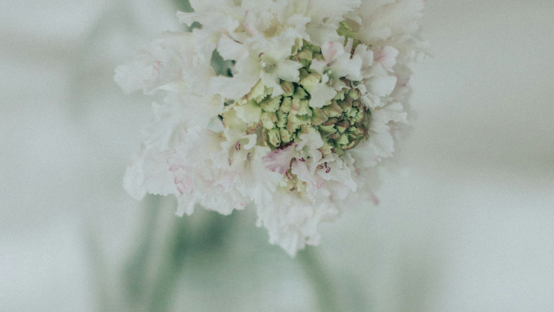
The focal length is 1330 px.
**Tell me how far into the scene the green flower center sits, measured from the camera.**
8.6 inches

**Tell me how far into the scene the white scabiosa flower seen at [278, 93] sits, measured from the camera.**
8.5 inches

**What is the real-world size of the green flower center at its longest?**
0.9 inches

